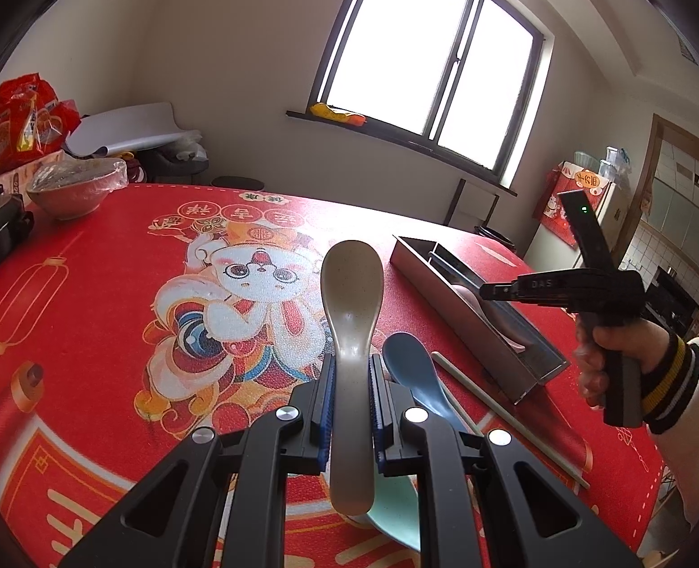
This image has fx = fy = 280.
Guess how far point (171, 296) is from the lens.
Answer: 216 mm
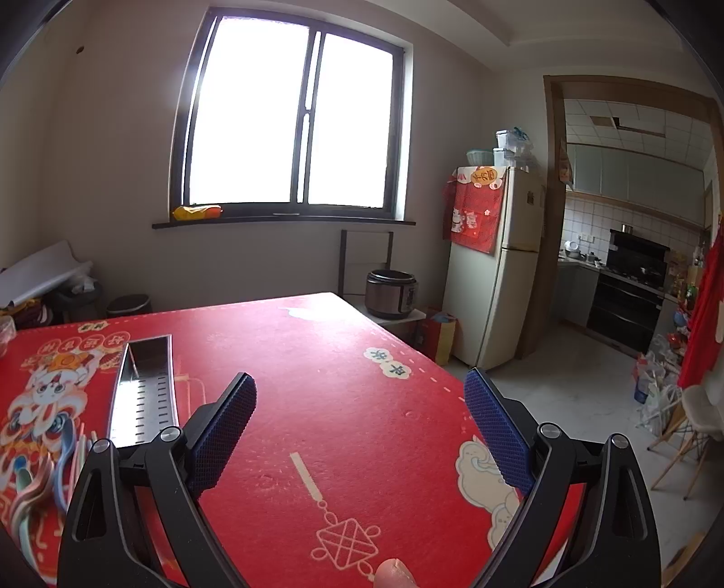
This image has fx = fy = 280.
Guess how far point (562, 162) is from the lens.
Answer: 1442 mm
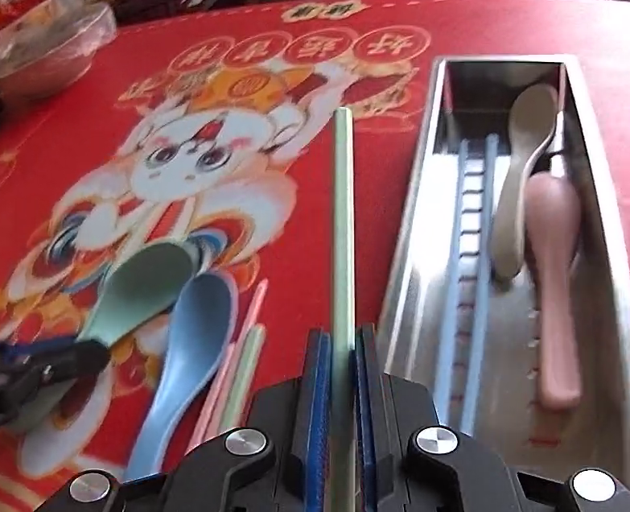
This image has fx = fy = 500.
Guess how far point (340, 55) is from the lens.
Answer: 432 mm
